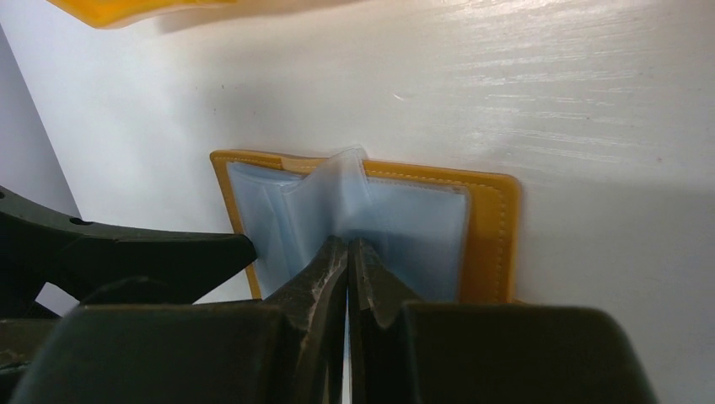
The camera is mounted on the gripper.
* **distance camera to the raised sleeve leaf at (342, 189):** 14.6cm
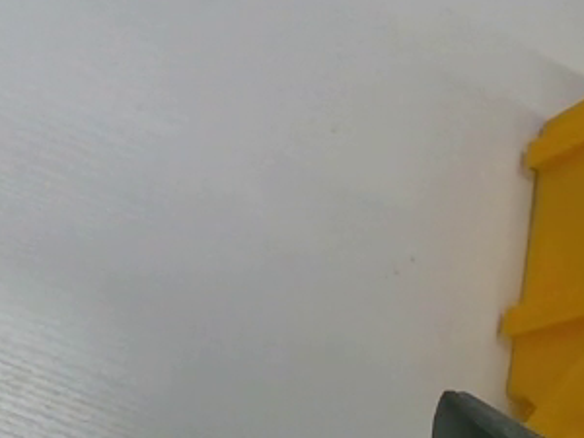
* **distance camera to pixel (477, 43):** 44.6cm
